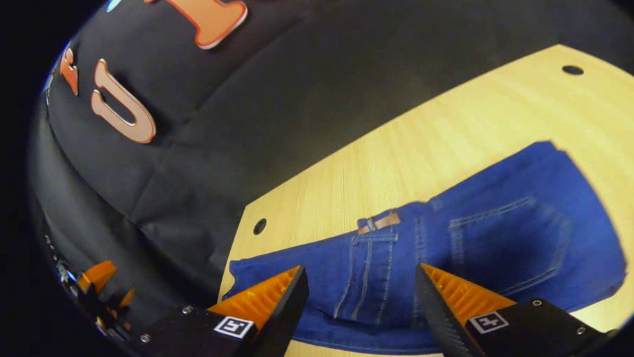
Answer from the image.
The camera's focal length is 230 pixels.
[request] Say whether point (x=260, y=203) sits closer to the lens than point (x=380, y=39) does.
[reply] No
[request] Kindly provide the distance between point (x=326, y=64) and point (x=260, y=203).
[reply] 43.2cm
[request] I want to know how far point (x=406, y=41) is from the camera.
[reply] 28.9cm
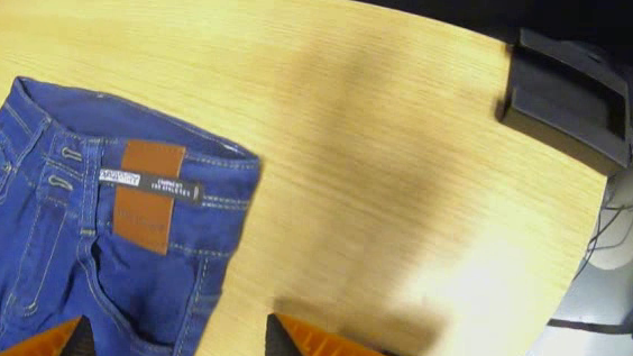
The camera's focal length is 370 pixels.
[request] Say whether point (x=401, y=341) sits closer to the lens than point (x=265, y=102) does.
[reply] Yes
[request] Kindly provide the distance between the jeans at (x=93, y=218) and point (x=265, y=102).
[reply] 11.6cm
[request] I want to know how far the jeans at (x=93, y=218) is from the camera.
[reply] 16.5cm
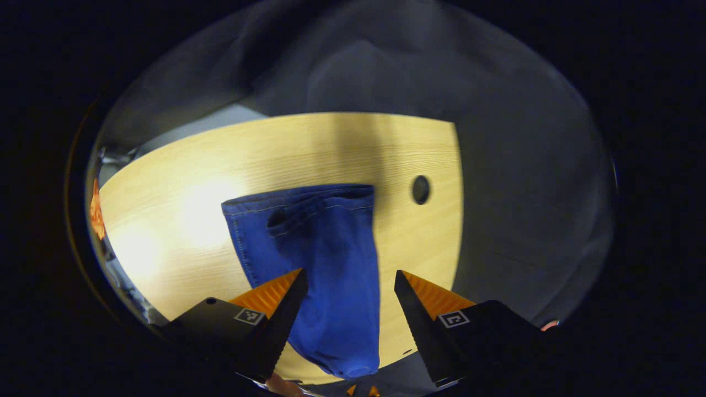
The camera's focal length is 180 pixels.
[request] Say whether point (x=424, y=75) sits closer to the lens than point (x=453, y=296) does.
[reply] No
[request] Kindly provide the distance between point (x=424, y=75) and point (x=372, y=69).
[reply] 11.3cm
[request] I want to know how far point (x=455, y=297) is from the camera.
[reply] 8.6cm
